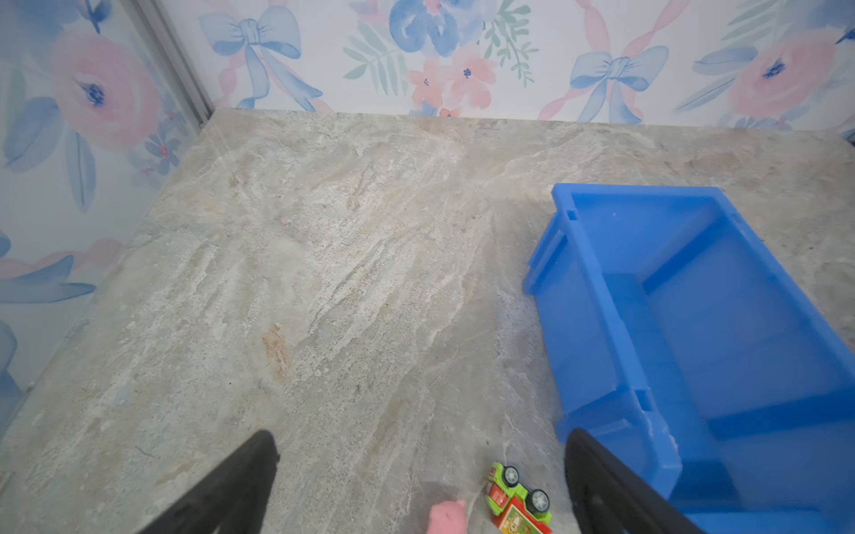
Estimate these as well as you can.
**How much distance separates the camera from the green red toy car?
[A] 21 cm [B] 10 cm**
[A] 21 cm

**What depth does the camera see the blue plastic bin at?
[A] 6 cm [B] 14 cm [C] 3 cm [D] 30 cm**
[D] 30 cm

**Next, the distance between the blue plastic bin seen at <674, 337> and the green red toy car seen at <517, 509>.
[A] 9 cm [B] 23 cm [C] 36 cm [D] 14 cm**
[B] 23 cm

